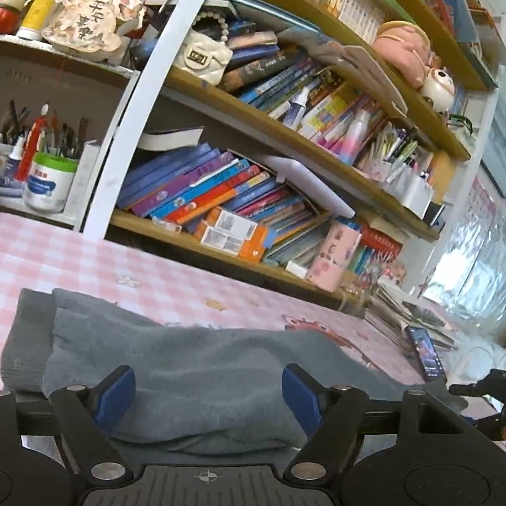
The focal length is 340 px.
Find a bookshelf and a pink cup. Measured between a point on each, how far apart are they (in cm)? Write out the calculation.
Bookshelf: pixel (255, 210), depth ≈ 73.9 cm
Pink cup: pixel (335, 257), depth ≈ 76.4 cm
Gap across the image ≈ 22.0 cm
Depth gap = 76.4 − 73.9 = 2.5 cm
Distance = √(gap across the image² + depth gap²) = √(22.0² + 2.5²) = 22.1 cm
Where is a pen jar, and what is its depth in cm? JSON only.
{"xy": [47, 181], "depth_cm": 55.1}
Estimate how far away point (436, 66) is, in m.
0.644
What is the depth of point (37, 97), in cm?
65.4
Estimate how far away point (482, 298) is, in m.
1.744
